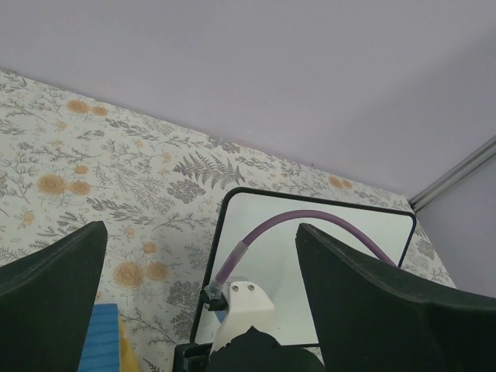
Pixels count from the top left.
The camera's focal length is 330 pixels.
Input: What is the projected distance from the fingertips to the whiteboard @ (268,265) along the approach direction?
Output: The remaining forward travel before the fingers are even with the whiteboard @ (268,265) is 10.8 centimetres.
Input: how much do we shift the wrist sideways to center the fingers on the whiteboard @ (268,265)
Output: With respect to the gripper tips, the lateral displacement of the whiteboard @ (268,265) is 7.5 centimetres right.
